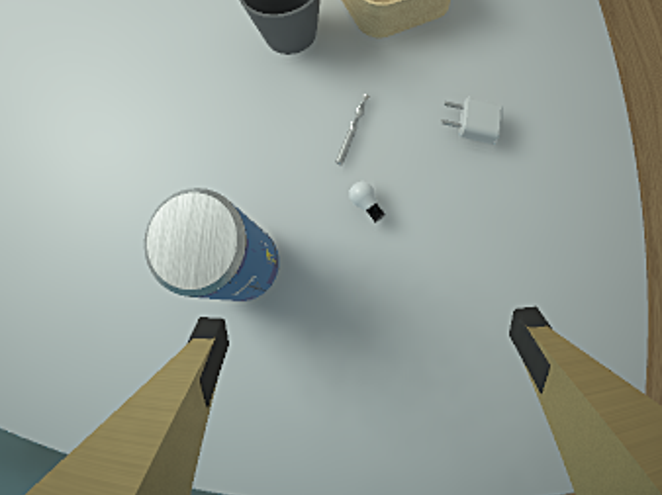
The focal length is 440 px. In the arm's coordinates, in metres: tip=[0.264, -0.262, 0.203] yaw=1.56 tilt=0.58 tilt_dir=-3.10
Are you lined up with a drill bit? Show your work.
Drill bit: at (351, 132)
Where the gripper would land: (363, 317)
Offset right in the image: about -0.006 m
Offset up in the image: about 0.159 m
Image right, in the arm's axes = (cos(yaw), sin(yaw)) = (cos(1.56), sin(1.56)) = (0.011, 1.000)
Image up, in the arm's axes = (-sin(yaw), cos(yaw)) = (-1.000, 0.011)
Move = offset right * image right + offset up * image up = -0.006 * (0.011, 1.000) + 0.159 * (-1.000, 0.011) = (-0.159, -0.004) m
New position = tip + move = (0.264, -0.262) + (-0.159, -0.004) = (0.105, -0.266) m
Distance to move = sqrt((-0.159)^2 + (-0.004)^2) = 0.159 m
Lined up (within 0.02 m)? 0.159 >= 0.02, so no
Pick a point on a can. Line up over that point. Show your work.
Can: at (208, 249)
Where the gripper would land: (363, 317)
Offset right in the image: about -0.089 m
Offset up in the image: about 0.041 m
Image right, in the arm's axes = (cos(yaw), sin(yaw)) = (cos(1.56), sin(1.56)) = (0.011, 1.000)
Image up, in the arm's axes = (-sin(yaw), cos(yaw)) = (-1.000, 0.011)
Move = offset right * image right + offset up * image up = -0.089 * (0.011, 1.000) + 0.041 * (-1.000, 0.011) = (-0.042, -0.089) m
New position = tip + move = (0.264, -0.262) + (-0.042, -0.089) = (0.222, -0.351) m
Distance to move = sqrt((-0.042)^2 + (-0.089)^2) = 0.098 m
Already lined up (within 0.02 m)? 0.098 >= 0.02, so no
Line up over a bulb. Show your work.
Bulb: at (367, 200)
Where the gripper would land: (363, 317)
Offset right in the image: about 0.006 m
Offset up in the image: about 0.094 m
Image right, in the arm's axes = (cos(yaw), sin(yaw)) = (cos(1.56), sin(1.56)) = (0.011, 1.000)
Image up, in the arm's axes = (-sin(yaw), cos(yaw)) = (-1.000, 0.011)
Move = offset right * image right + offset up * image up = 0.006 * (0.011, 1.000) + 0.094 * (-1.000, 0.011) = (-0.094, 0.007) m
New position = tip + move = (0.264, -0.262) + (-0.094, 0.007) = (0.170, -0.255) m
Distance to move = sqrt((-0.094)^2 + 0.007^2) = 0.094 m
Already lined up (within 0.02 m)? 0.094 >= 0.02, so no
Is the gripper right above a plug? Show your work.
Plug: at (476, 120)
Where the gripper would land: (363, 317)
Offset right in the image: about 0.104 m
Offset up in the image: about 0.162 m
Image right, in the arm's axes = (cos(yaw), sin(yaw)) = (cos(1.56), sin(1.56)) = (0.011, 1.000)
Image up, in the arm's axes = (-sin(yaw), cos(yaw)) = (-1.000, 0.011)
Move = offset right * image right + offset up * image up = 0.104 * (0.011, 1.000) + 0.162 * (-1.000, 0.011) = (-0.161, 0.106) m
New position = tip + move = (0.264, -0.262) + (-0.161, 0.106) = (0.103, -0.156) m
Distance to move = sqrt((-0.161)^2 + 0.106^2) = 0.193 m
Lined up (within 0.02 m)? 0.193 >= 0.02, so no
